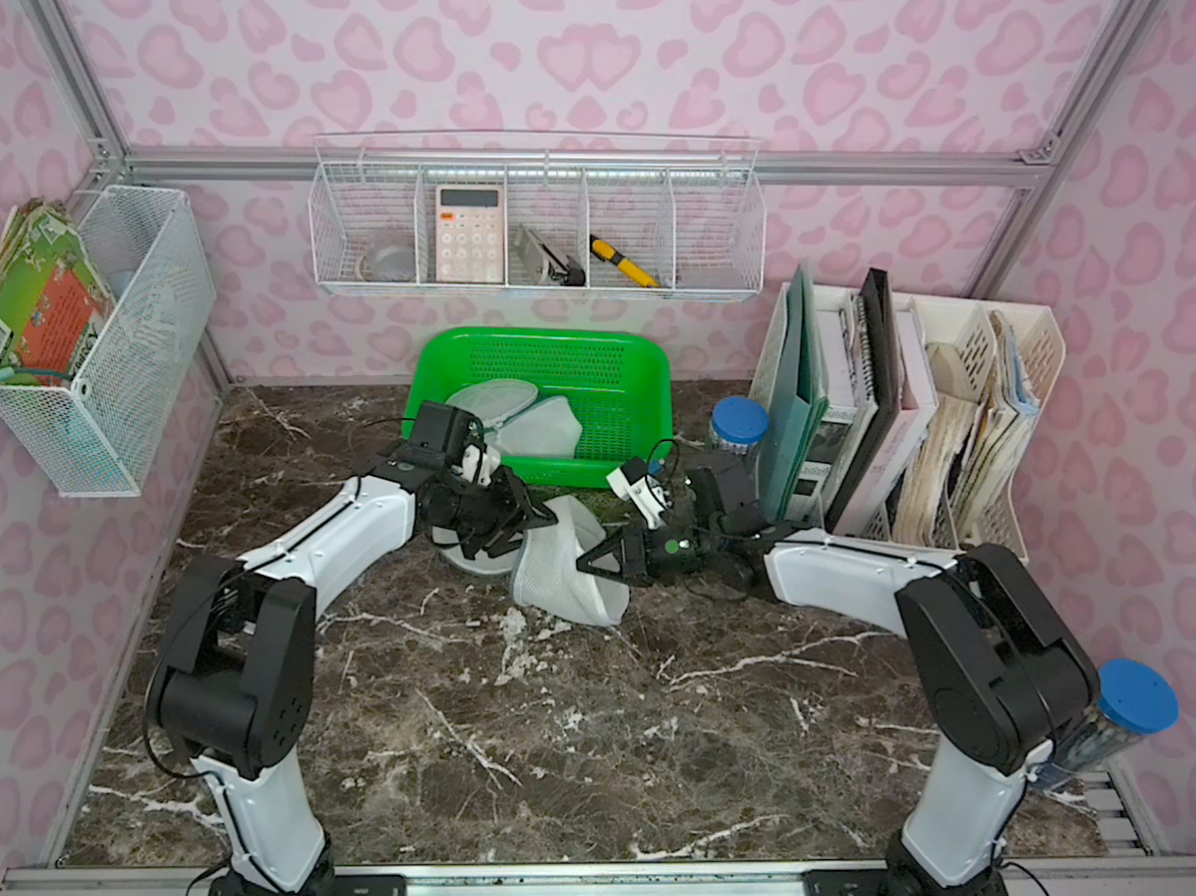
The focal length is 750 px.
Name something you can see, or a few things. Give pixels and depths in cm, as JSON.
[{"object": "green red booklet", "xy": [44, 293], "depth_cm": 74.5}, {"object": "white calculator", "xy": [470, 239], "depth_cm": 96.9}, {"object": "beige papers in organizer", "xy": [969, 441], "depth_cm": 88.7}, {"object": "yellow black utility knife", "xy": [602, 248], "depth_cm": 100.9}, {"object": "black binder", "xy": [876, 304], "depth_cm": 87.5}, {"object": "metal clips in shelf", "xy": [569, 272], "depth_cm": 93.0}]
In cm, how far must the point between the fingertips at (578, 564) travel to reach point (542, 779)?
24.2
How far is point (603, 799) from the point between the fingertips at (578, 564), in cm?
25.9
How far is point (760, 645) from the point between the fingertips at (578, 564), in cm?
26.0
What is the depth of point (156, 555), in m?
1.078
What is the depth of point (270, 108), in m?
0.931
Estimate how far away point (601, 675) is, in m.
0.910
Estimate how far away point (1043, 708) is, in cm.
49.4
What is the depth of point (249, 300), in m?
1.155
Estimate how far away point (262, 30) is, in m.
0.863
